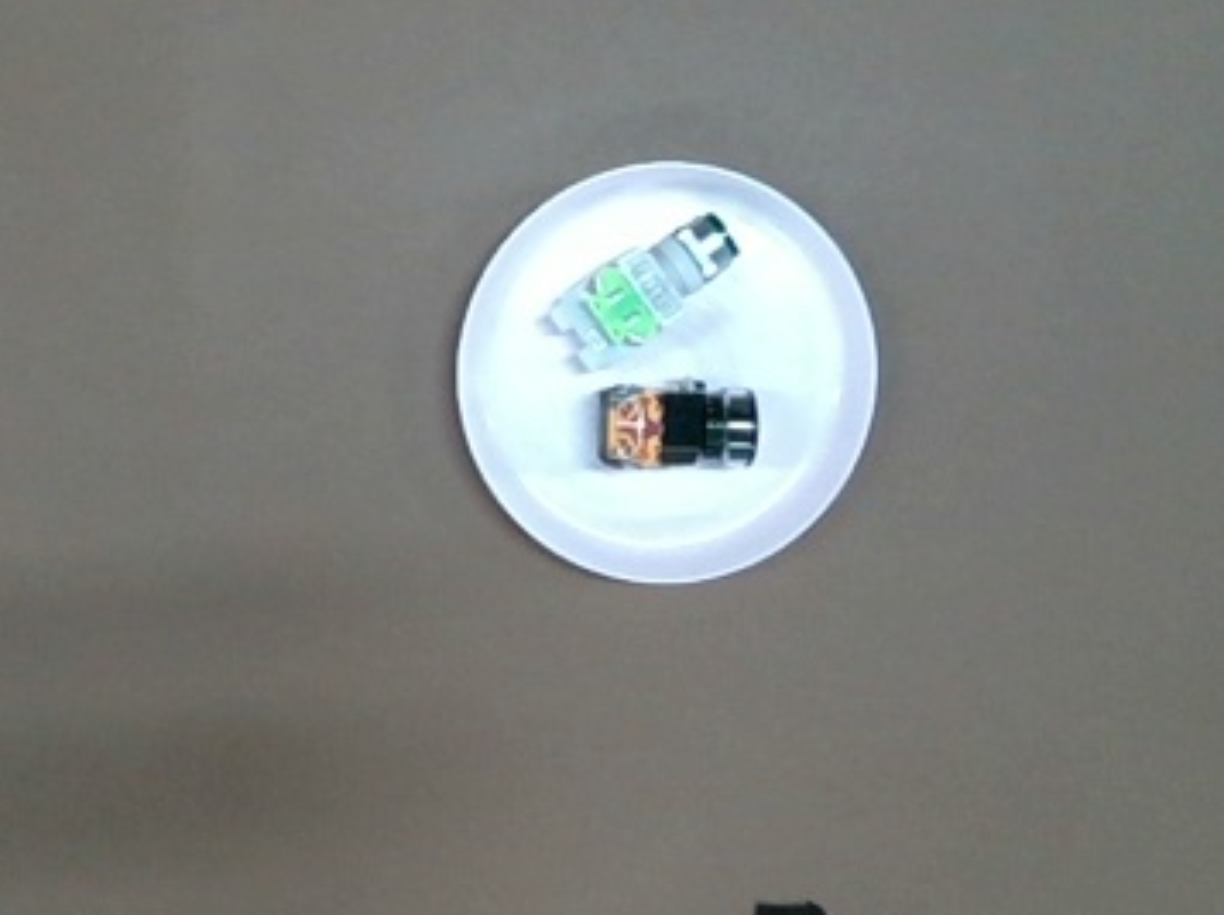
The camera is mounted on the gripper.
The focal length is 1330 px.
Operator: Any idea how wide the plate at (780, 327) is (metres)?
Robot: 0.185 metres
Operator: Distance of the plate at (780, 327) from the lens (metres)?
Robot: 0.594 metres
